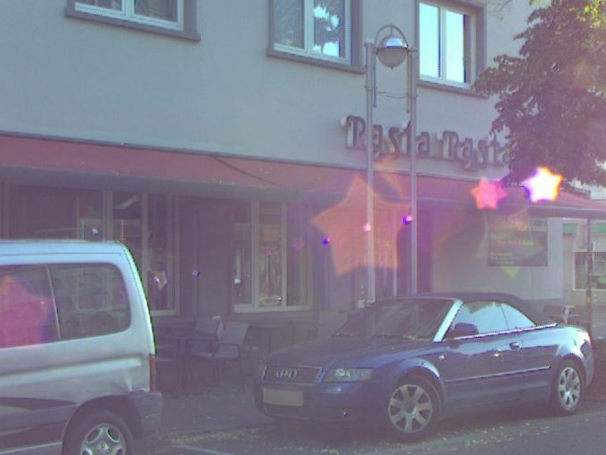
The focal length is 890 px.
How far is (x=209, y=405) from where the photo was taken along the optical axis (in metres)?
9.77

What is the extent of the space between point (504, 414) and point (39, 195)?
599 cm

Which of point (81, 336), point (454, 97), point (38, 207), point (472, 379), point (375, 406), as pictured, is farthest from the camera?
point (454, 97)

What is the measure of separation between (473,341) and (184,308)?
458cm

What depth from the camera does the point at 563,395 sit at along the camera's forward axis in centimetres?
1025

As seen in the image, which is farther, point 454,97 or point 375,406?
point 454,97

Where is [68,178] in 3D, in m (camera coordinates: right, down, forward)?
(-2.43, -0.49, 9.02)

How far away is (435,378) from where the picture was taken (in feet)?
28.5

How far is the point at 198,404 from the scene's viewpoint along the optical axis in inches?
384

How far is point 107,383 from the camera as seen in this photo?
6.34 m

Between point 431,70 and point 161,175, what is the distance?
26.3 ft

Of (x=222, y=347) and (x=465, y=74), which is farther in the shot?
(x=465, y=74)

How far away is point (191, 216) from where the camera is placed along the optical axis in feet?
40.8

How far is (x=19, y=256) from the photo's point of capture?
6.10 meters

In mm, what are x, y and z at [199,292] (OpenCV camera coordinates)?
(-1479, 881, 12439)

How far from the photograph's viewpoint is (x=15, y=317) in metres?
6.36

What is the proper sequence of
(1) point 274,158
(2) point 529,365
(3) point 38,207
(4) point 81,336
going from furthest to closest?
(1) point 274,158 → (3) point 38,207 → (2) point 529,365 → (4) point 81,336

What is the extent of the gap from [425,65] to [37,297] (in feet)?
38.7

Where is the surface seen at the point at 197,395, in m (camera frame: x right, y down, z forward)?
(-1.27, 1.91, 10.37)

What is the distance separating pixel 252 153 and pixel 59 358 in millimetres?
7275

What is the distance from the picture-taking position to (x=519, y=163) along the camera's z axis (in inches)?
555

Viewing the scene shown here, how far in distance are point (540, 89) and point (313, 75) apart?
3427 mm

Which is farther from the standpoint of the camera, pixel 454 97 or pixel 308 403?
pixel 454 97
